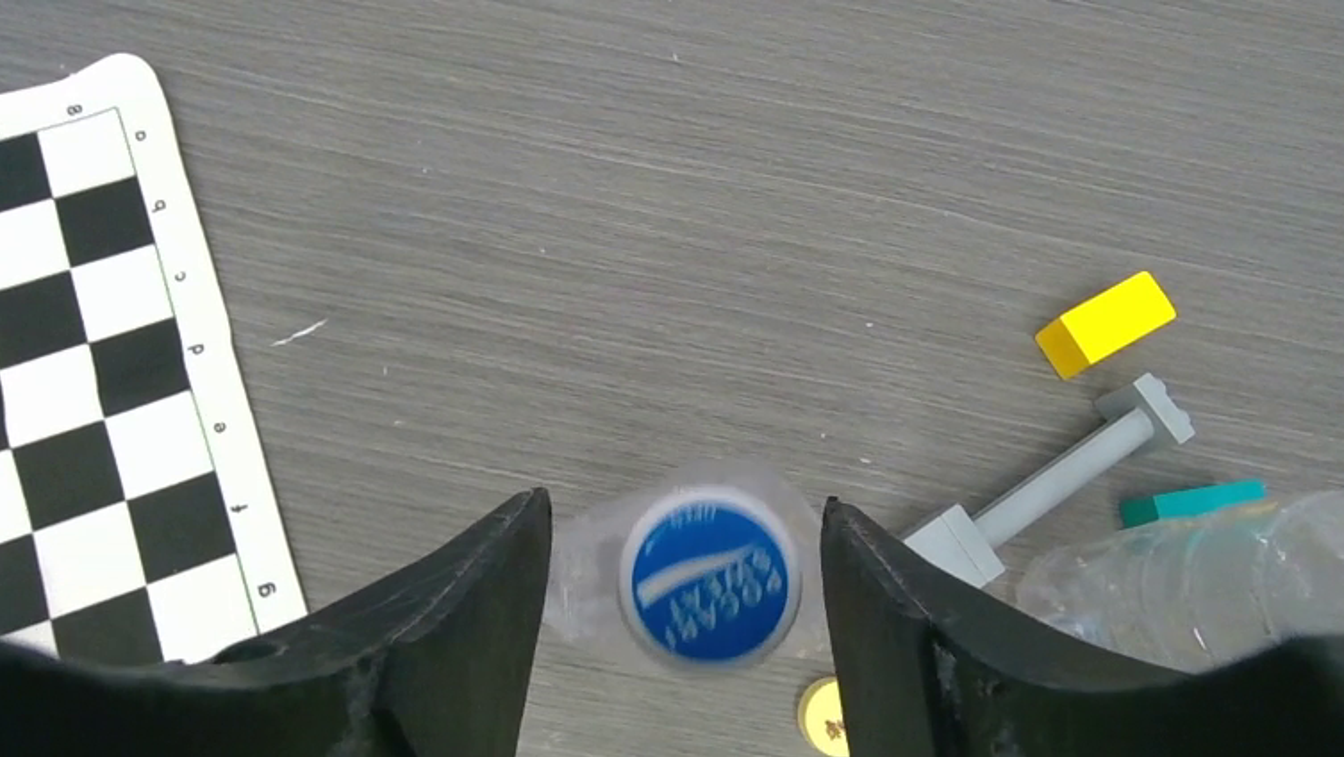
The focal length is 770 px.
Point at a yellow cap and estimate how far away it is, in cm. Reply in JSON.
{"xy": [821, 718], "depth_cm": 30.4}
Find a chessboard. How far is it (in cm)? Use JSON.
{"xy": [111, 545], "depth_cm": 31.1}
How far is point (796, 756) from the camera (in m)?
0.31
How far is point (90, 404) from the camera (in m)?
0.32
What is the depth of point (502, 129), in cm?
37.0
